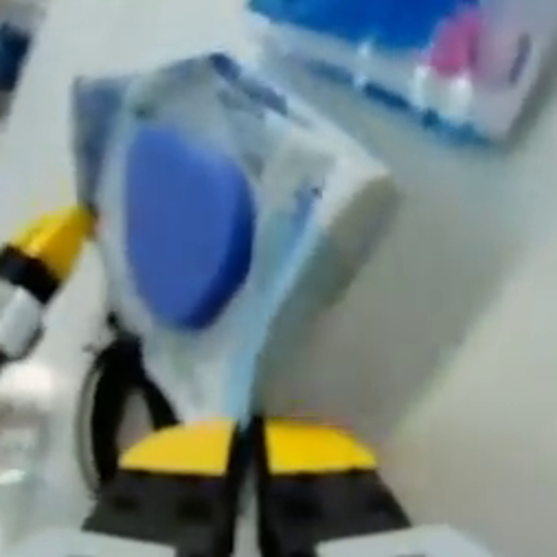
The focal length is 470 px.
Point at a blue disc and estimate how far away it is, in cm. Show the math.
Pixel: (189, 207)
Endpoints: (189, 137), (189, 327)
Size in pixels = 327 - 137 = 190 px
Physical size ≈ 6.8 cm
Distance = focal length · physical size / size in pixels = 470 · 6.8 / 190 = 16.8 cm
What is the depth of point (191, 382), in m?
0.151
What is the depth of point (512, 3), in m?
0.092
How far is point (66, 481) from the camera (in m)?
0.293
